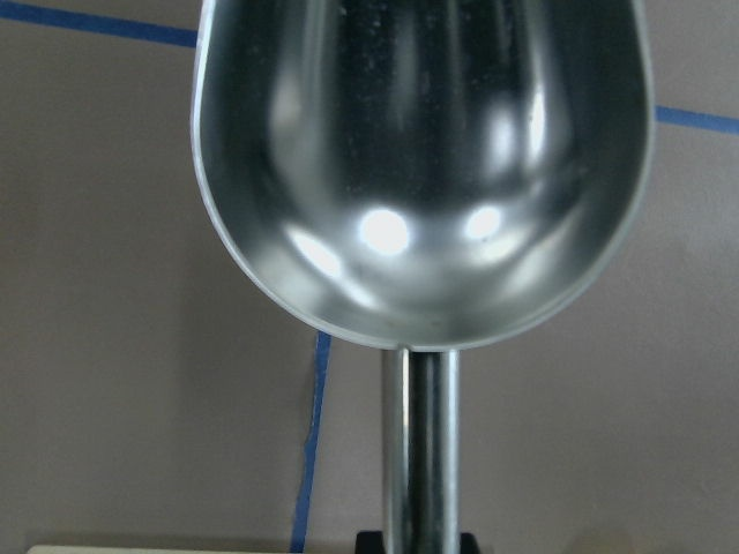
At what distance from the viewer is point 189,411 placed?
361 mm

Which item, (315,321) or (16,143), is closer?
(315,321)

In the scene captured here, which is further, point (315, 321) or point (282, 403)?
point (282, 403)

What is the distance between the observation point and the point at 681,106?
363 mm

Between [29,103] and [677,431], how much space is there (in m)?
0.499

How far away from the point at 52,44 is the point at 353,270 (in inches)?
11.07

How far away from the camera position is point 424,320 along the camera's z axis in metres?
0.138

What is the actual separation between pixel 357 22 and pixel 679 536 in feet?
1.529

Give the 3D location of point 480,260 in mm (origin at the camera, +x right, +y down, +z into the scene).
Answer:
(31, -4, 148)

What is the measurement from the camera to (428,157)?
0.491 feet

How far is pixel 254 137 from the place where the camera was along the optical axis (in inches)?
5.85

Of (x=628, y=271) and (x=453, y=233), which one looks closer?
(x=453, y=233)

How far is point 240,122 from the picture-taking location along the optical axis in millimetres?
147

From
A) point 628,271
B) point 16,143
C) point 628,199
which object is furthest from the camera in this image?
point 628,271

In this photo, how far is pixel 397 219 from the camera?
0.491ft

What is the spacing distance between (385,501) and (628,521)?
382 millimetres

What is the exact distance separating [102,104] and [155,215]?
0.236 feet

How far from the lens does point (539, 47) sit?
0.476 ft

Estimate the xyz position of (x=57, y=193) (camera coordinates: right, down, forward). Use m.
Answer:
(-0.192, -0.050, 0.327)

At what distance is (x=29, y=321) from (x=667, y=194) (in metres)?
0.434

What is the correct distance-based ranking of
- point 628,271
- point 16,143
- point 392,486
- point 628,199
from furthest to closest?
1. point 628,271
2. point 16,143
3. point 628,199
4. point 392,486

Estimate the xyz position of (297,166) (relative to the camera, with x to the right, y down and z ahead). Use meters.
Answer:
(-0.021, -0.031, 0.151)

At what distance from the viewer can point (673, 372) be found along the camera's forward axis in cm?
39.9
